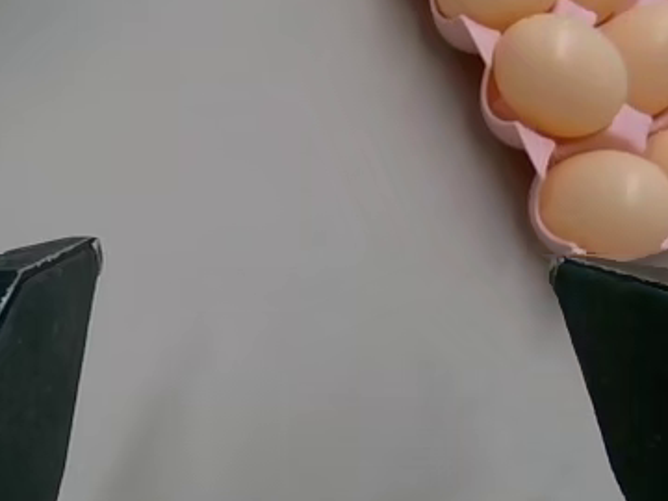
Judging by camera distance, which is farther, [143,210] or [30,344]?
[143,210]

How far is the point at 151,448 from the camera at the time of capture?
20.4 cm

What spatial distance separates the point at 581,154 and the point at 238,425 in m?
0.15

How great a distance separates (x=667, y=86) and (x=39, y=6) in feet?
0.76

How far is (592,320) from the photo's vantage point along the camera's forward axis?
0.10 m

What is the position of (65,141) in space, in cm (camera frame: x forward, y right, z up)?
(23.5, -8.8, 3.6)

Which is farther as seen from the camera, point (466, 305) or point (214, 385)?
point (466, 305)

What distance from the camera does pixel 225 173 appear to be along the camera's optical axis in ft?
0.81

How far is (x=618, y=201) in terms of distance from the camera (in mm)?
245

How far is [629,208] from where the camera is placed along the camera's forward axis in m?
0.24

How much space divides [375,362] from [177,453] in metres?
0.07

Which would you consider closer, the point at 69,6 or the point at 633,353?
the point at 633,353

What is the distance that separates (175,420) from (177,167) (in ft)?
0.28

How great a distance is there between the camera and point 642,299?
8.5cm

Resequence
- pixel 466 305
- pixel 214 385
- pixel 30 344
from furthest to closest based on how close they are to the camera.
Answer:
pixel 466 305, pixel 214 385, pixel 30 344

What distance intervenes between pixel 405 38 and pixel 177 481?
19.3 centimetres

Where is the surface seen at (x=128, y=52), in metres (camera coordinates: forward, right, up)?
(0.256, -0.073, 0.071)

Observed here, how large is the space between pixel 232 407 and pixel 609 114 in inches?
6.32

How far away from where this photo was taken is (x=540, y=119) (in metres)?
0.26

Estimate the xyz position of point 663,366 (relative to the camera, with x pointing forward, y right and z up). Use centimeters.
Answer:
(8.0, 3.5, -1.2)

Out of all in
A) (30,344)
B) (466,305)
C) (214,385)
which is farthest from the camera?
(466,305)

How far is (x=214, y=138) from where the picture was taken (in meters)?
0.25

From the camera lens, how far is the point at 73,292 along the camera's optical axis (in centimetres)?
9.2
